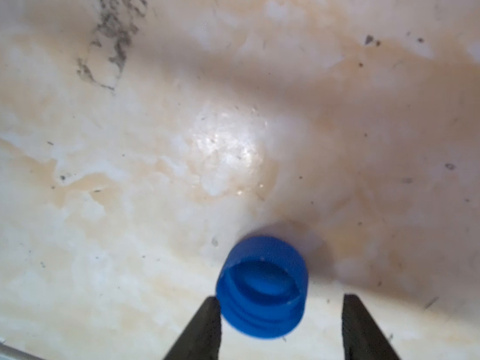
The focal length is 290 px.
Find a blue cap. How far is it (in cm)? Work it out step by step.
Position in the image: (263, 277)
Edge pixels: (253, 336), (270, 236)
Size in pixels = √((270 − 253)² + (336 − 236)²) = 101 px
Actual size ≈ 3.5 cm
Distance = focal length × actual size ÷ size in pixels = 290 × 3.5 ÷ 101 = 10.0 cm
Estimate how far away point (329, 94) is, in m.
0.09
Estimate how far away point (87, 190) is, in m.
0.11
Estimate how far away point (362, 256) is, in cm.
10.4
